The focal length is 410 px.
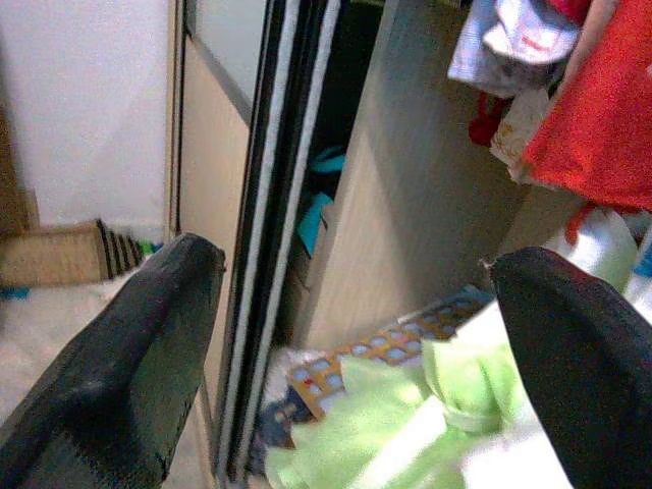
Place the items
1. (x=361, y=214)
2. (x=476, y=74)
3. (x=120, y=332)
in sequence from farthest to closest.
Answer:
(x=361, y=214)
(x=476, y=74)
(x=120, y=332)

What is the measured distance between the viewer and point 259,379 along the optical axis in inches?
24.52

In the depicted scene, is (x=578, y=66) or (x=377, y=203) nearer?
(x=578, y=66)

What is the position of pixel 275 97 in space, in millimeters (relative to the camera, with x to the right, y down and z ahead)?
(-52, -146, 422)

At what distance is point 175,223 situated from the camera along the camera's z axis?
129.2 cm

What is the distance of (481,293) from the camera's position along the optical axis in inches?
30.99

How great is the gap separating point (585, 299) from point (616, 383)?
0.015 metres

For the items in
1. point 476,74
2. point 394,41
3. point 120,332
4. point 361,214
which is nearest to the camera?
point 120,332

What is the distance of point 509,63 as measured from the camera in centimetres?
24.2

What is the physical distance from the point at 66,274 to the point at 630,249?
1242 mm

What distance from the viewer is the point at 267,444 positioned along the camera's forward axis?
0.698 meters

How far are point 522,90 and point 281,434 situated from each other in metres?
0.624

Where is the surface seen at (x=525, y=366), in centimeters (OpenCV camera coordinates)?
(4.3, 2.8, 8.9)

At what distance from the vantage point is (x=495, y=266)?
0.101 meters

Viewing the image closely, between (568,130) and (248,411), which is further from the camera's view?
(248,411)

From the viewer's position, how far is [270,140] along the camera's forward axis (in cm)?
44.6

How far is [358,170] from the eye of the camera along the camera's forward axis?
55.4 centimetres

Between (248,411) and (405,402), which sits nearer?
(405,402)

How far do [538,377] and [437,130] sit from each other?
531 mm

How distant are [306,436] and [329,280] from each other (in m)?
0.235

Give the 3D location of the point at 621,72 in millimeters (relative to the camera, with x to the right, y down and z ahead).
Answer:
(128, -72, 179)

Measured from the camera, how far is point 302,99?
41.8 cm

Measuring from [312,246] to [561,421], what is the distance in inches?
22.39
